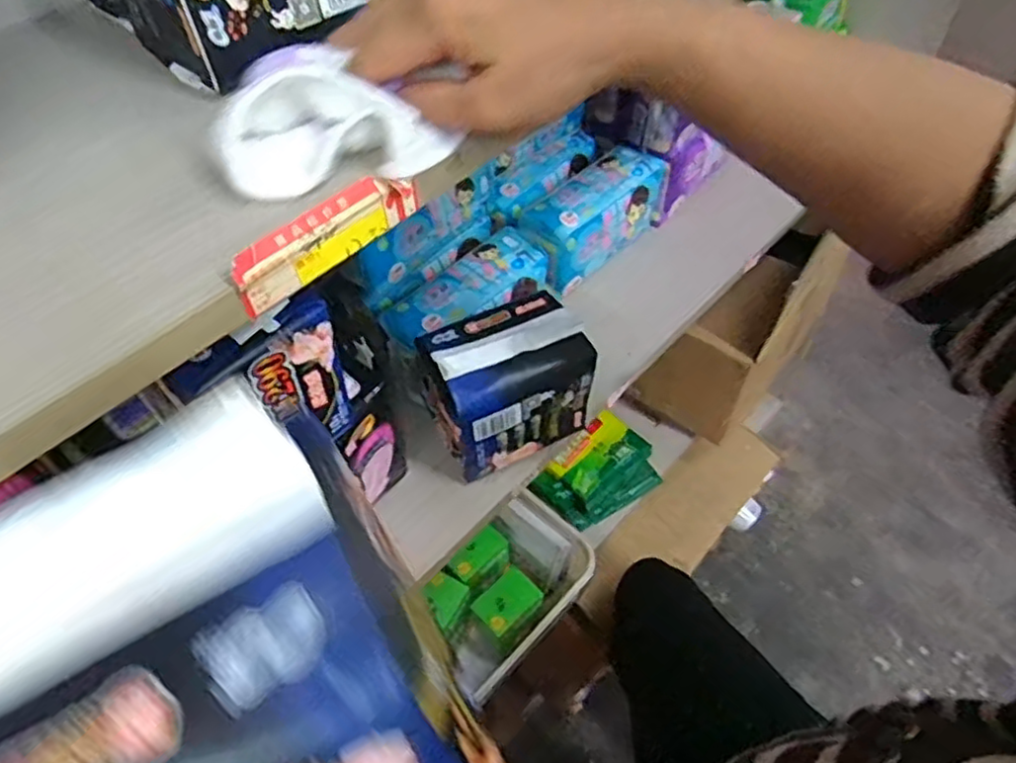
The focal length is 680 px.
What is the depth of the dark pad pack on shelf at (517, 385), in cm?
53.5
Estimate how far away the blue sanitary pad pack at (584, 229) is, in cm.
67.8
